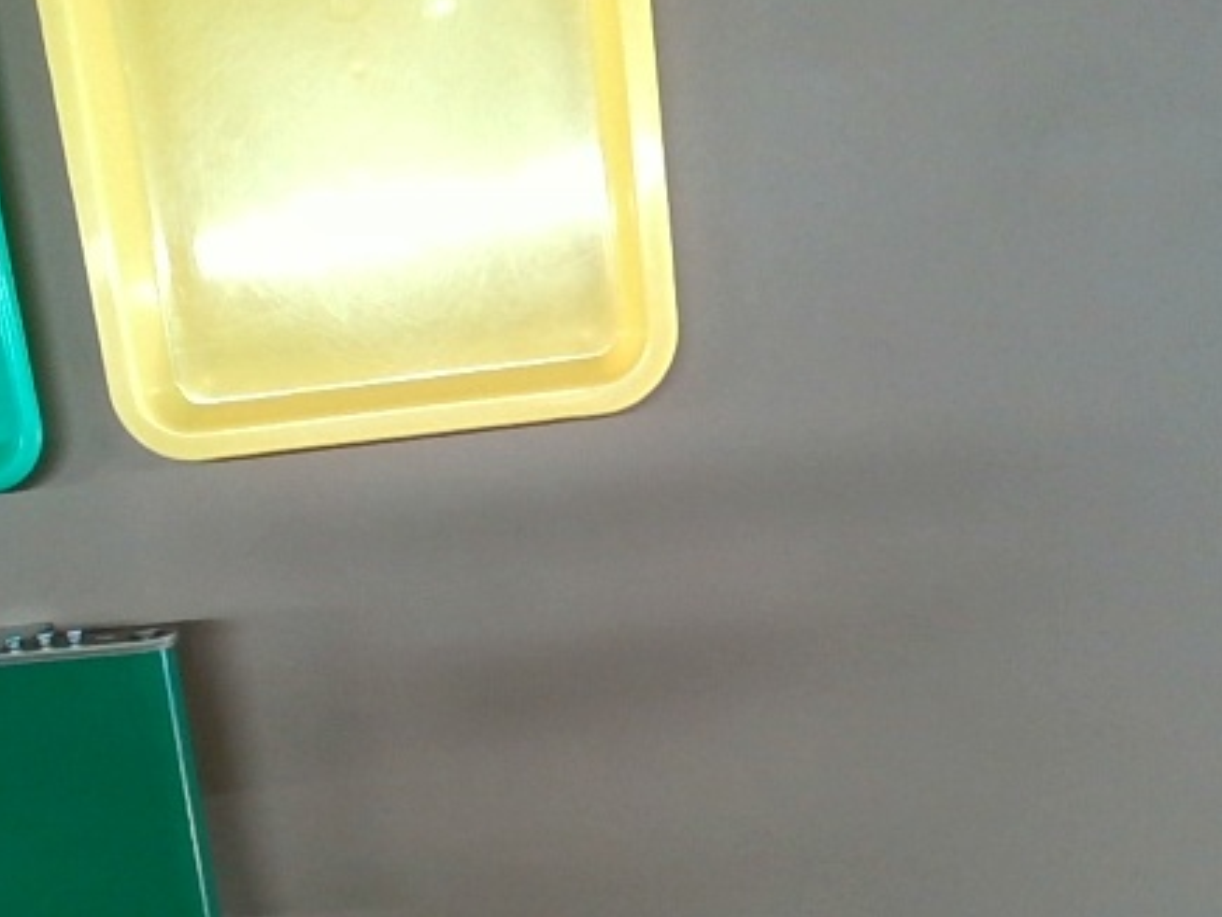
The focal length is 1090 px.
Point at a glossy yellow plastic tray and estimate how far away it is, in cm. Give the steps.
Position in the image: (360, 124)
Edges: (70, 177), (659, 125)
Apparent size = √((659 - 70)² + (177 - 125)²) = 591 px
Actual size ≈ 26.6 cm
Depth = focal length · actual size / apparent size = 1090 · 26.6 / 591 = 49.1 cm
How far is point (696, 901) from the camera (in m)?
0.581
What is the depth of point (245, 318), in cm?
52.3
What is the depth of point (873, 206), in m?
0.503
